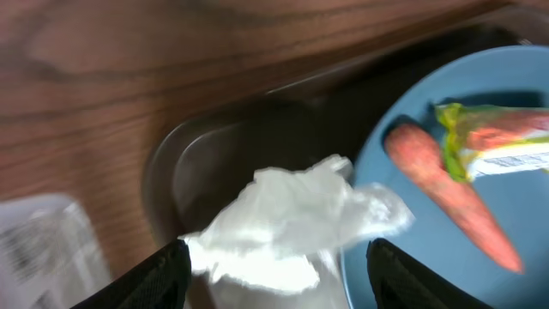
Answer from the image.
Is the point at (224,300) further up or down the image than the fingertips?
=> down
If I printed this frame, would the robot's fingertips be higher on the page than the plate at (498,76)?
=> no
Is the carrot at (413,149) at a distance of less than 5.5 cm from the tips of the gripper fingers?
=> no
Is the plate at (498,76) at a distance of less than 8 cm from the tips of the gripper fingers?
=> no
